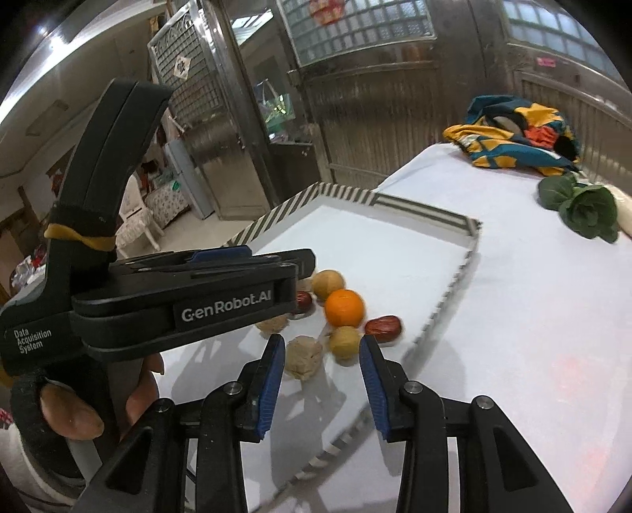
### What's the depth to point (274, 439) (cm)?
The camera is 13.9 centimetres from point (274, 439).

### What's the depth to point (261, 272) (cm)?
The camera is 8.4 centimetres from point (261, 272).

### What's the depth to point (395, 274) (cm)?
The camera is 21.7 centimetres from point (395, 274).

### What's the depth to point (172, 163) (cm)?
The camera is 200.1 centimetres from point (172, 163).

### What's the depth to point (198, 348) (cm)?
The camera is 20.9 centimetres from point (198, 348).

